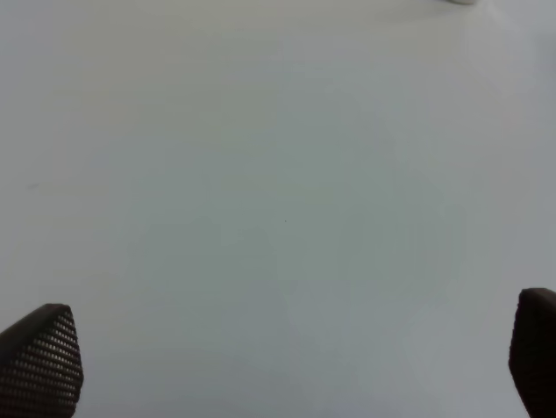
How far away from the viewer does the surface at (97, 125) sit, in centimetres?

47.2 cm.

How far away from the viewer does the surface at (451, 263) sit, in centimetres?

40.1 cm.

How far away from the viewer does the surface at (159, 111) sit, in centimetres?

48.2 cm.

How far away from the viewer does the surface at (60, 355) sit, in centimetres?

11.1 cm.

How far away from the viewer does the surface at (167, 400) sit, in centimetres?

34.4 cm.

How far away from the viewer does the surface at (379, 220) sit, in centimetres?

42.0 cm.

